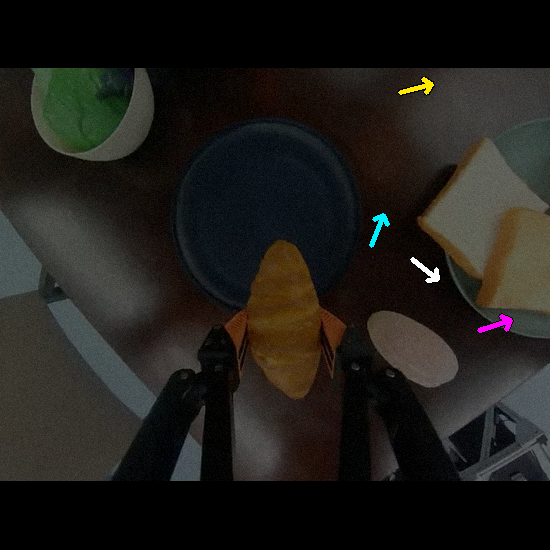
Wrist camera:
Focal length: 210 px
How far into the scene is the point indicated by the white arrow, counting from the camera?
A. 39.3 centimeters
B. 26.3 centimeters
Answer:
B
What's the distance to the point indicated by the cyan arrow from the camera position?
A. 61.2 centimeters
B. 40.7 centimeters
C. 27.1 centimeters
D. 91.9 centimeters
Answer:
C
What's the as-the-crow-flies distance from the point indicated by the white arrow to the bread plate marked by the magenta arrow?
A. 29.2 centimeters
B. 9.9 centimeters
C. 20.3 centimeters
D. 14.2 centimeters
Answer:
B
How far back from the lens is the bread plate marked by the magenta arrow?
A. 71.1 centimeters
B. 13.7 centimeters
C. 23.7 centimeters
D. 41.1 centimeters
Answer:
C
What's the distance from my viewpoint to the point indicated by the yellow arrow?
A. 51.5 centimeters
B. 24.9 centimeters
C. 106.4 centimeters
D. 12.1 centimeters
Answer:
B
